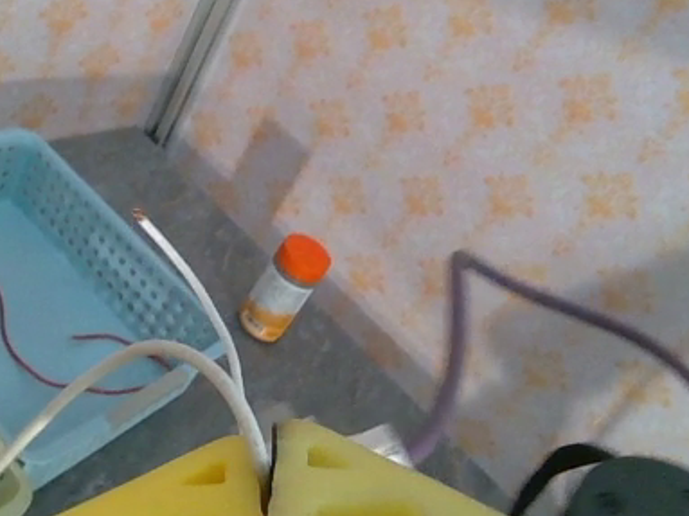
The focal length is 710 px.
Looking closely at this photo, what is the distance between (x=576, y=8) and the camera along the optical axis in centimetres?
66.0

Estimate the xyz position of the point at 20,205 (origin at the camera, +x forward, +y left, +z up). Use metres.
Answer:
(0.668, 0.320, 0.051)

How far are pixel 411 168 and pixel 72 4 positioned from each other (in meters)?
0.397

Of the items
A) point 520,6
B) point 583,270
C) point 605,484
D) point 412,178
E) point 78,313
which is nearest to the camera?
point 605,484

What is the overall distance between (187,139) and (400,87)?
32.2 cm

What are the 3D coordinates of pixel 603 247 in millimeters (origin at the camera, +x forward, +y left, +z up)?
(711, -248, 12)

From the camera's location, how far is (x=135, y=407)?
0.487 metres

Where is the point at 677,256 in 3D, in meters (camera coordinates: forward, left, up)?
(0.682, -0.303, 0.003)

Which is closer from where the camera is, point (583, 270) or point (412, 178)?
point (583, 270)

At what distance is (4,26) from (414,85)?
1.376 feet

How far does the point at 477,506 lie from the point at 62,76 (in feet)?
2.524

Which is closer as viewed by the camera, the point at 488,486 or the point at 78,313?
the point at 78,313

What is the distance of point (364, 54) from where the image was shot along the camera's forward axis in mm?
774

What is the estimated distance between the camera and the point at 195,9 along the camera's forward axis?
2.729 feet

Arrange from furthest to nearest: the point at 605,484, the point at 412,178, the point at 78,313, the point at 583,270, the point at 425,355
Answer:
the point at 425,355 > the point at 412,178 > the point at 583,270 > the point at 78,313 > the point at 605,484

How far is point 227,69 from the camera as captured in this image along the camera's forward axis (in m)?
0.870

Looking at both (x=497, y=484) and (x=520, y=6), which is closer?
(x=520, y=6)

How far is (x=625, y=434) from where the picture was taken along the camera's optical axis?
753 millimetres

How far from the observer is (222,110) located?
892 mm

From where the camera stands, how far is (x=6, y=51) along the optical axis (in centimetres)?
65.2

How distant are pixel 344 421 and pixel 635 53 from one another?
0.436 meters

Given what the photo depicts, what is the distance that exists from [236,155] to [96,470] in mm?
475

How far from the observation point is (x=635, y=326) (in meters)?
0.718
